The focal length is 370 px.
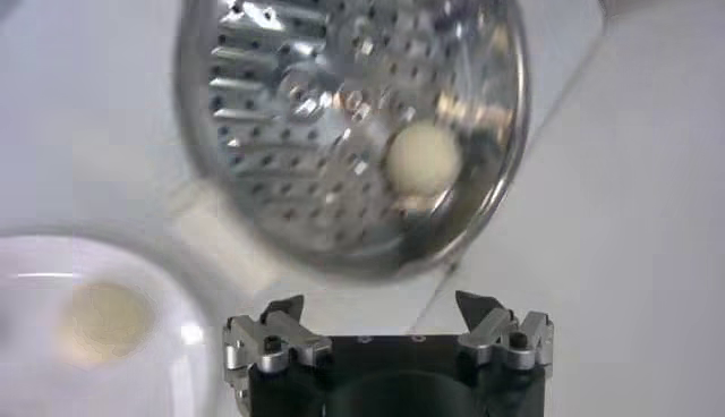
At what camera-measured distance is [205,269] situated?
0.435m

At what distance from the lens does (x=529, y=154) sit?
65.7 centimetres

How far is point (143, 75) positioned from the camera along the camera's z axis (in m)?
0.383

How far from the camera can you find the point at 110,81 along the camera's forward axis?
0.372 m

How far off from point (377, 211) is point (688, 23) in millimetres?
686

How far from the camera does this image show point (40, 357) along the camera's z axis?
1.219 ft

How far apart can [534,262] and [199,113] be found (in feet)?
1.527

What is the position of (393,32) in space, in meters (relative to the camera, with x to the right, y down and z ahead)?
(0.025, -0.164, 0.334)

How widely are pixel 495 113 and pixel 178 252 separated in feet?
1.211

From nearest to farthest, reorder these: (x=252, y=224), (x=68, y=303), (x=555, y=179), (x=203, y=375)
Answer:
(x=252, y=224), (x=68, y=303), (x=203, y=375), (x=555, y=179)

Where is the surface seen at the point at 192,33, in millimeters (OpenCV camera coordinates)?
(-123, -129, 263)

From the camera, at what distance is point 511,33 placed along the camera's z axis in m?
0.325

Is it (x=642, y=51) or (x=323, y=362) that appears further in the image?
(x=642, y=51)

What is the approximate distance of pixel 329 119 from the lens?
0.322m

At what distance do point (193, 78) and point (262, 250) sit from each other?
5.39 inches

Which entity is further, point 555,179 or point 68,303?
point 555,179

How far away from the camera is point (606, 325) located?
41.0 centimetres

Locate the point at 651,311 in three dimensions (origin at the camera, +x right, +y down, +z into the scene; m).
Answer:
(0.303, 0.101, 0.390)

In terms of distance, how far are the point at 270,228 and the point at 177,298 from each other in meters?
0.193

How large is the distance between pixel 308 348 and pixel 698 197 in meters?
0.507

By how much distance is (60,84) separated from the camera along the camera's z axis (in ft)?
1.163

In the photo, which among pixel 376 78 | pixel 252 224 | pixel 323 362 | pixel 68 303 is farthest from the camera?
pixel 68 303

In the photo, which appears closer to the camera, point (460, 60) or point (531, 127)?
point (460, 60)
